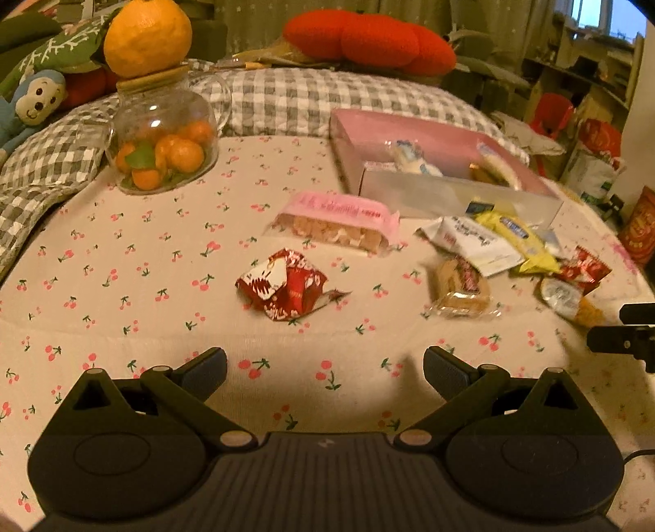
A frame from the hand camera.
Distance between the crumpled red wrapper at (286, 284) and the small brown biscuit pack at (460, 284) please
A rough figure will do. Around 11 cm.
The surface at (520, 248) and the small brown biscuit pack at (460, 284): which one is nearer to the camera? The small brown biscuit pack at (460, 284).
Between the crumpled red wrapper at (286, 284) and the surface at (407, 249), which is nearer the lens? The crumpled red wrapper at (286, 284).
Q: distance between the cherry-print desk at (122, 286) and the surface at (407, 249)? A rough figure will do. Around 23 cm.
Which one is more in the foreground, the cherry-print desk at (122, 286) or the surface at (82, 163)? The cherry-print desk at (122, 286).
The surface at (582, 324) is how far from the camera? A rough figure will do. Around 19 cm.
